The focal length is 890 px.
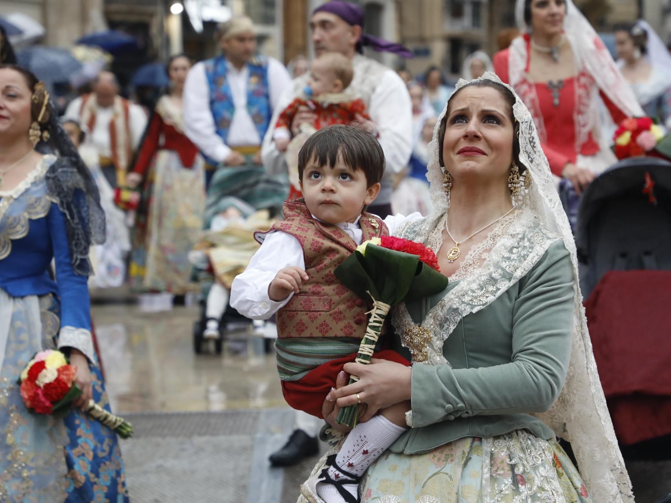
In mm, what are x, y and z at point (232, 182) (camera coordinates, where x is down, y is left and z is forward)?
(-499, 745, 6418)

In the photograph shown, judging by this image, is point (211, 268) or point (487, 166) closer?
point (487, 166)

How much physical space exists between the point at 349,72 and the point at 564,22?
1152mm

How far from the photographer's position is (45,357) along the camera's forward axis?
3138mm

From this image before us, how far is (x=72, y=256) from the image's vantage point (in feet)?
11.0

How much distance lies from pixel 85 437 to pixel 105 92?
22.6 feet

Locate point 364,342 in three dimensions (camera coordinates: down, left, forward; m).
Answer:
(0.23, -0.07, 2.26)

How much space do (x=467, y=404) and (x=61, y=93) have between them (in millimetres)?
13346

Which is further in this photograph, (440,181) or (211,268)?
(211,268)

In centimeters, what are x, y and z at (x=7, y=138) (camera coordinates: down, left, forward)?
(-43, 125, 338)

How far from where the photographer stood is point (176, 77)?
872 cm

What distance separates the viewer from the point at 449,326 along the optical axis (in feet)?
7.51

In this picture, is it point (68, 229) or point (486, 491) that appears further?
point (68, 229)

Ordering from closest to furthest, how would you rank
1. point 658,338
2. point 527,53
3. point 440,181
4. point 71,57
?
point 440,181 → point 658,338 → point 527,53 → point 71,57

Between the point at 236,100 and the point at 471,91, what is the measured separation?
4.21 meters

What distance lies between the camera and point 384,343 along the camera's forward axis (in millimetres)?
2427

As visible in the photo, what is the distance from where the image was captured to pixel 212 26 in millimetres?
30739

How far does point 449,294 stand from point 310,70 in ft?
7.99

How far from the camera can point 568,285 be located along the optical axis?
2.26 meters

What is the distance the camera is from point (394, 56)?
32.0 metres

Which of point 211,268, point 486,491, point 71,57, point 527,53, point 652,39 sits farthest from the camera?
point 71,57

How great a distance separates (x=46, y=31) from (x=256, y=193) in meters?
13.0

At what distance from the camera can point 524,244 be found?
2.33 meters
